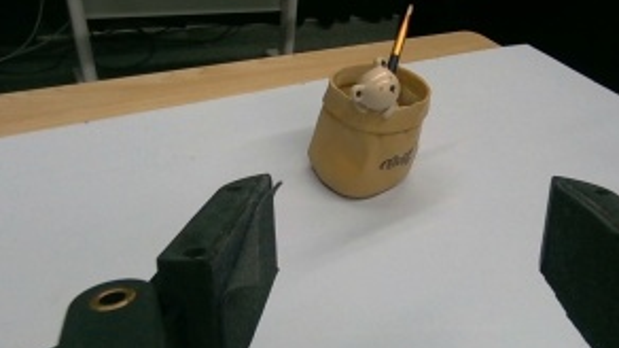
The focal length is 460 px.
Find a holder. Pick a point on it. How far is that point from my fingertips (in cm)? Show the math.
Where the fingertips would meet: at (404, 217), depth ≈ 11.4 cm
Holder: at (369, 130), depth ≈ 31.2 cm
Forward = object depth − fingertip depth = 31.2 − 11.4 = 19.8 cm
Right of the fingertips ≈ -0.7 cm
Down from the fingertips ≈ -4.6 cm
Distance = √(forward² + right² + down²) = √(19.8² + (-0.7)² + (-4.6)²) = 20.3 cm
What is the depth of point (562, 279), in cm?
9.4
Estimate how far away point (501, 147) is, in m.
0.449
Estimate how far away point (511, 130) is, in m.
0.480
